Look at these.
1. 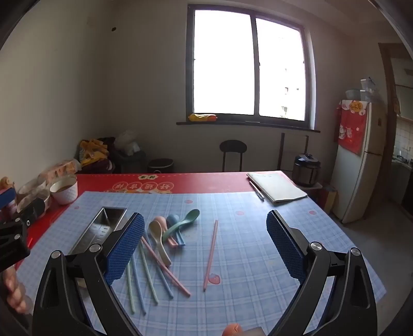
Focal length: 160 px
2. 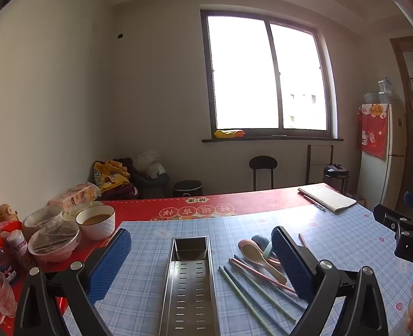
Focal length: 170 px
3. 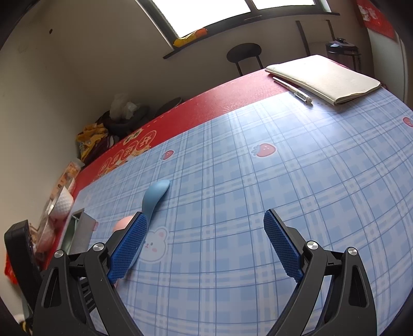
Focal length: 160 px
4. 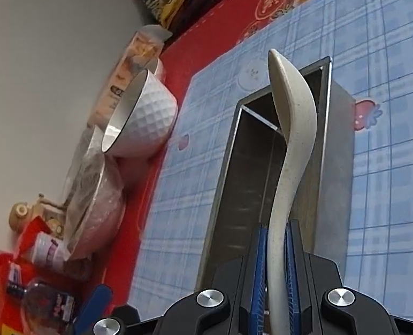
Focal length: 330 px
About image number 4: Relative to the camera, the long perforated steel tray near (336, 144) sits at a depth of 17.9 cm.
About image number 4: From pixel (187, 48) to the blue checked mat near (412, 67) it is 51.1 cm.
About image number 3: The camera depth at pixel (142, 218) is 10.4 cm.
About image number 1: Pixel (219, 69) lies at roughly 133.4 cm from the camera.
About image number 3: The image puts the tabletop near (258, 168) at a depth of 17.4 cm.
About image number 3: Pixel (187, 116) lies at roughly 37.1 cm from the camera.
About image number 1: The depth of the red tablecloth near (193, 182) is 69.6 cm.
